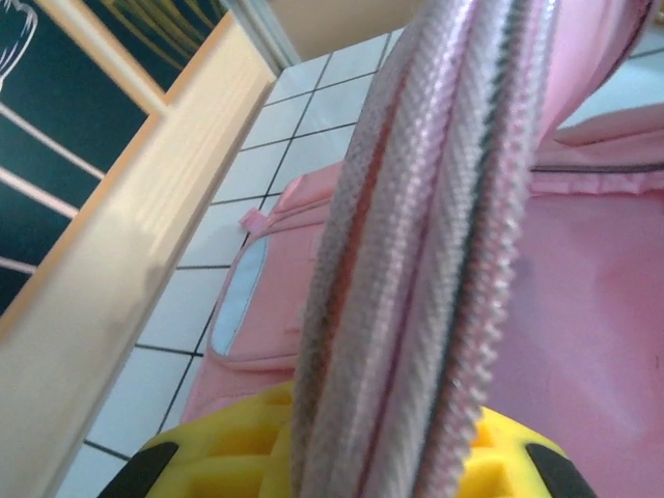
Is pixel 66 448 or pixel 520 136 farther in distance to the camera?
pixel 66 448

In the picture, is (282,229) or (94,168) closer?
(282,229)

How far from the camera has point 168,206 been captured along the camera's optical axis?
53.5 cm

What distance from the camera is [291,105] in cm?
60.0

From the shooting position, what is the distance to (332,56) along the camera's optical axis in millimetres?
627

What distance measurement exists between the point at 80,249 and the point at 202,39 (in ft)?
1.174

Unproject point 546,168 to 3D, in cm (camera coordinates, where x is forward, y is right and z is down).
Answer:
(26.6, 14.1, -5.4)

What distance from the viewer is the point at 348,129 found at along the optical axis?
1.613 ft

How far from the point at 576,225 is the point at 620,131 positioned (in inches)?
2.39

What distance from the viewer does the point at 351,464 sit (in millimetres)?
53

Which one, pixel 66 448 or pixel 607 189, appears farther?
pixel 66 448

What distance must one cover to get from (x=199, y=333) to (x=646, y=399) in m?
0.353

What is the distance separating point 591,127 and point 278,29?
584 mm

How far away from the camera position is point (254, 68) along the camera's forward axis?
0.688 m

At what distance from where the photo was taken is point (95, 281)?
1.490 ft

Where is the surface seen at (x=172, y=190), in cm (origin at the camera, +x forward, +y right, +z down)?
(54.2, -20.8, -8.1)

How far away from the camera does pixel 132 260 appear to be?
0.489 meters
